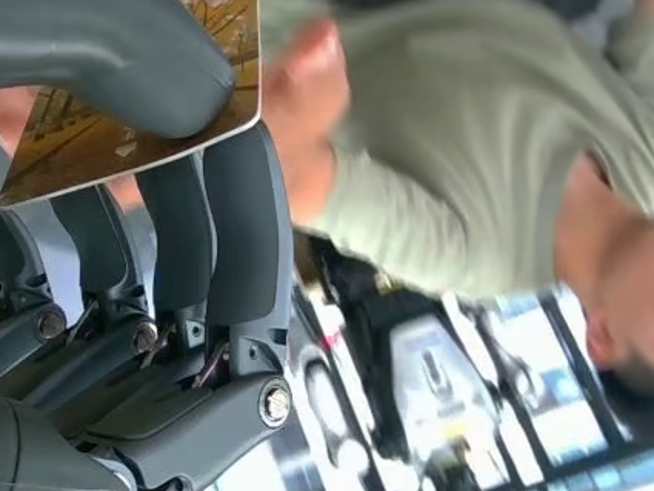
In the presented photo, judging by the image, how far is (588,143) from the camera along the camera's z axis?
871 millimetres

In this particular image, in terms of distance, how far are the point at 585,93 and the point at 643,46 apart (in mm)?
78

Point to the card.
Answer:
(113, 123)

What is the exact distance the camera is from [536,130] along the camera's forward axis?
0.858 meters

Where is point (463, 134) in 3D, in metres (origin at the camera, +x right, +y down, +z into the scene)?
(0.161, -0.133, 0.836)

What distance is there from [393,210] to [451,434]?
49.10 inches

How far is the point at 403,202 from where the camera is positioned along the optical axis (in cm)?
76.7

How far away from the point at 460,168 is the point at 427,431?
1.172 metres

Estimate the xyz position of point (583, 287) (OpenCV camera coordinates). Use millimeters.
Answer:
(296, 50, 823)

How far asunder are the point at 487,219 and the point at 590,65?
229 mm

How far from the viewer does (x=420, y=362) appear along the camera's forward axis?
1.868m

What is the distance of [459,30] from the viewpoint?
0.856 metres

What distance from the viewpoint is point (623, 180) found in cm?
88.7

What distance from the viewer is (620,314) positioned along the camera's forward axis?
76.2 cm

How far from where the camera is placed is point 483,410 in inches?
74.00
